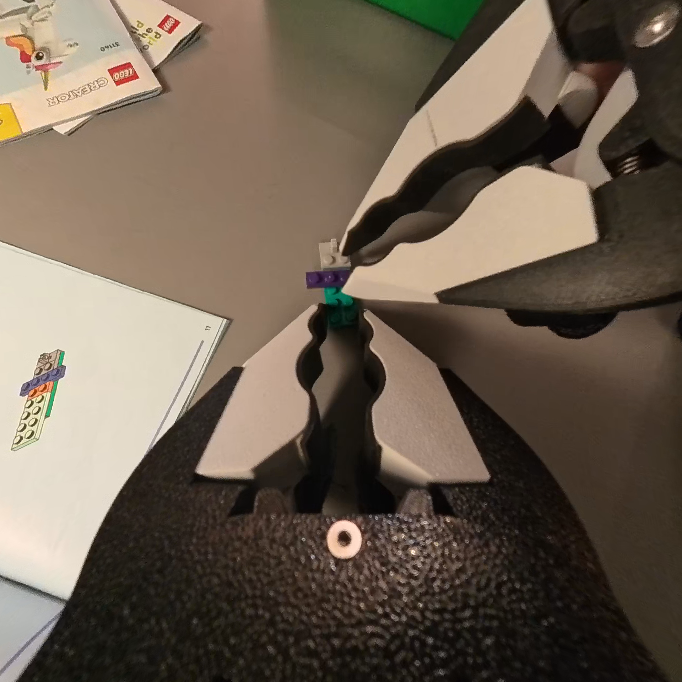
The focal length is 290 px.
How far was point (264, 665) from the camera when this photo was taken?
0.038 m

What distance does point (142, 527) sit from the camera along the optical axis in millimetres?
55

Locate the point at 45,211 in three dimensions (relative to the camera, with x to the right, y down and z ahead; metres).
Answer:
(-0.165, -0.072, 0.160)

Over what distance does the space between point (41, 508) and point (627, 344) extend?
0.972 ft

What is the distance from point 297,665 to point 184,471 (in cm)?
4.2

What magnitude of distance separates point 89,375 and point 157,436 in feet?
0.147

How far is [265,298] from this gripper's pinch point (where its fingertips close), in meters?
0.042

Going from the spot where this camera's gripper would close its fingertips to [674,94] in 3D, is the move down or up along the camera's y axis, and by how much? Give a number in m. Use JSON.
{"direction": "up", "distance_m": 0.028}

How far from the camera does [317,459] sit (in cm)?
13.4

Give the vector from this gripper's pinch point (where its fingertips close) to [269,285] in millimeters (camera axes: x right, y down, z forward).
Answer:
(-39, -15, 4)

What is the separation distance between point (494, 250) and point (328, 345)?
9.1cm

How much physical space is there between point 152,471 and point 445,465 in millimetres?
66

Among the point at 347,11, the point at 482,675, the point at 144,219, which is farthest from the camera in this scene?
the point at 347,11

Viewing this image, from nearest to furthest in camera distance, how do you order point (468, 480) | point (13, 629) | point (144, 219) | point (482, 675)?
point (482, 675) → point (468, 480) → point (13, 629) → point (144, 219)

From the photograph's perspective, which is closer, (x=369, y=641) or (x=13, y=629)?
(x=369, y=641)

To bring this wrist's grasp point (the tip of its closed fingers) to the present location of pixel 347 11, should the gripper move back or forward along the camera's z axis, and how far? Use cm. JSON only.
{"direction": "forward", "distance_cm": 7.3}

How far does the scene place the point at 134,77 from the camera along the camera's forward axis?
0.185 meters

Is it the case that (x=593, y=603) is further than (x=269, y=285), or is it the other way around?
(x=269, y=285)

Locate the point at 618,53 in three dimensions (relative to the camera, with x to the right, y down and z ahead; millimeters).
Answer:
(63, -65, 65)

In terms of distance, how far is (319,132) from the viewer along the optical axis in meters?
0.189

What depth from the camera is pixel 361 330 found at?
0.125 metres

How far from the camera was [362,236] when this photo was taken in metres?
0.132

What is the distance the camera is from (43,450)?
0.412ft

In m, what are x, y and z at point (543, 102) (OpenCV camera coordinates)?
(0.055, -0.064, 0.077)

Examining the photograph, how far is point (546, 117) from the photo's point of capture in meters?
0.080

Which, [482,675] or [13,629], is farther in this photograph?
[13,629]
